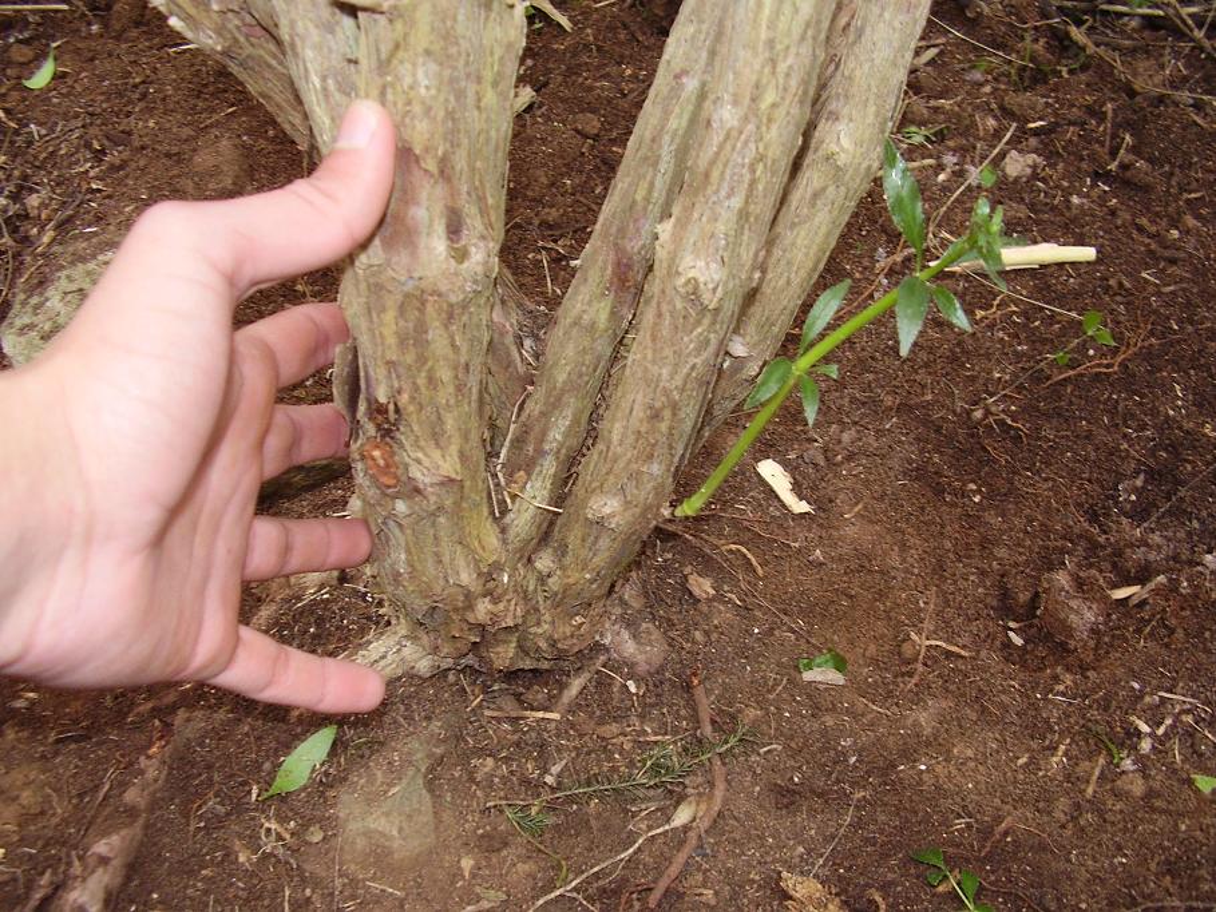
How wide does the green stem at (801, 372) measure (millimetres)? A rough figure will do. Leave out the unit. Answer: 4
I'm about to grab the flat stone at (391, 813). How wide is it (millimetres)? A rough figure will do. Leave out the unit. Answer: 35
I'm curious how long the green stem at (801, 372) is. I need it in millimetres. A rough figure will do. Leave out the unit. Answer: 118
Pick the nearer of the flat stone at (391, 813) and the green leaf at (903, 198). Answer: green leaf
